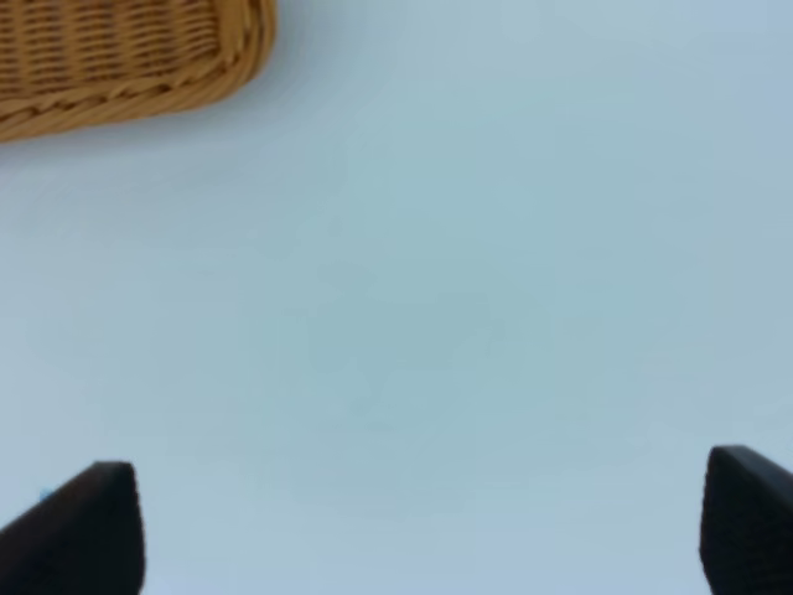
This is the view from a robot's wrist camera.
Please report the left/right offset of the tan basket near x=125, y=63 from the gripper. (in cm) 13.5 cm left.
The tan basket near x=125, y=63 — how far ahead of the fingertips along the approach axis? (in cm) Approximately 28.6 cm.
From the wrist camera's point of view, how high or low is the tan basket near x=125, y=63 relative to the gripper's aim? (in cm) 4.1 cm up.
